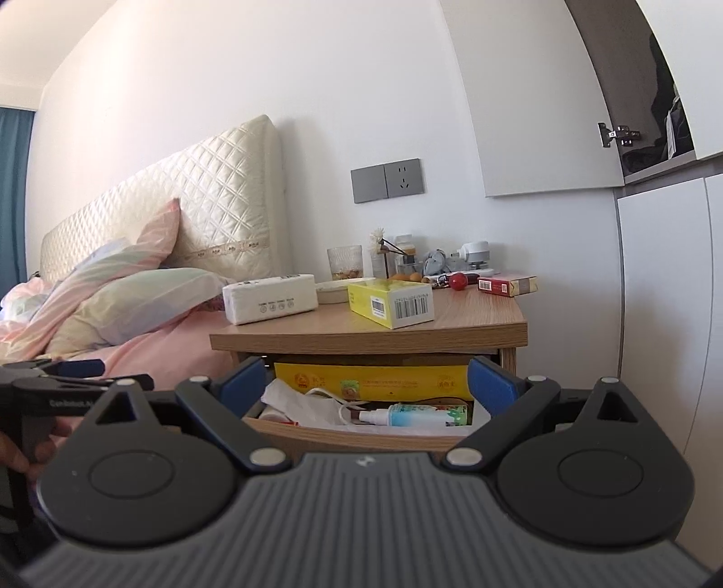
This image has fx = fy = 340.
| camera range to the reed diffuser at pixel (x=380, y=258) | 755 millimetres. |
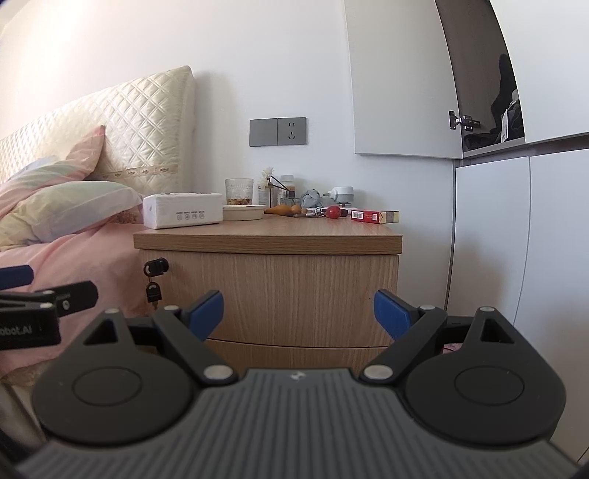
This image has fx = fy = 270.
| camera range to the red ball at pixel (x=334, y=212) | 574 millimetres. |
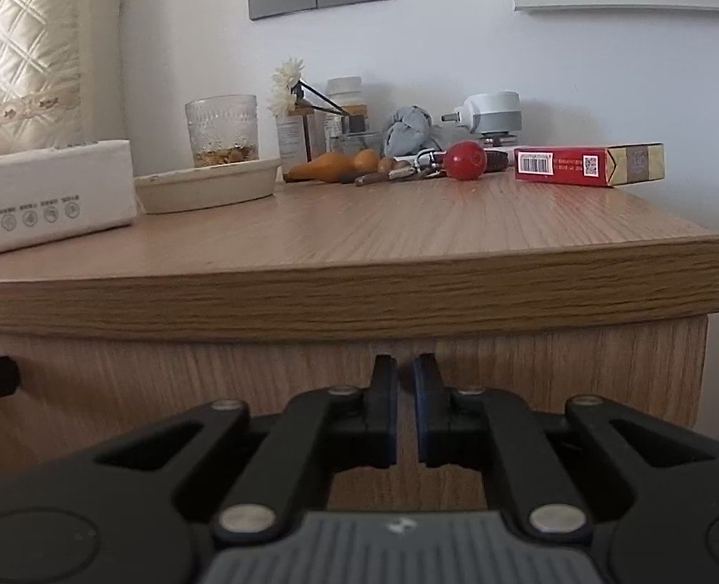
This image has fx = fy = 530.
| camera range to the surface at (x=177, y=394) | 193 millimetres. |
